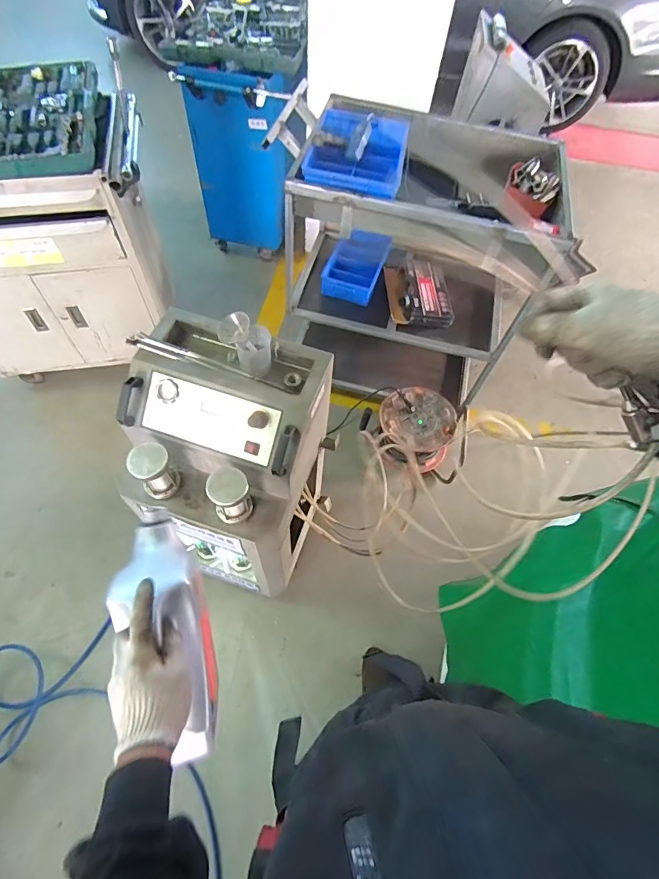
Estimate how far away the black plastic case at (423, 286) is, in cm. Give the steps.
Opposite edges: (415, 255), (415, 327)
Actual span ≈ 27.1 cm
Span in the image = 327 − 255 = 72 px
Focal length ≈ 440 px
Distance from the camera = focal length × actual span / span in the image = 440 × 27.1 / 72 = 165.6 cm
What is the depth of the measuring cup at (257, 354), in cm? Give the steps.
Opposite edges: (255, 324), (255, 376)
Actual span ≈ 11.5 cm
Span in the image = 376 − 324 = 52 px
Distance from the camera = focal length × actual span / span in the image = 440 × 11.5 / 52 = 97.3 cm
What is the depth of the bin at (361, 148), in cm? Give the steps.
Opposite edges: (304, 157), (402, 178)
Actual span ≈ 29.7 cm
Span in the image = √((402 − 304)² + (178 − 157)²) = 100 px
Distance from the camera = focal length × actual span / span in the image = 440 × 29.7 / 100 = 130.7 cm
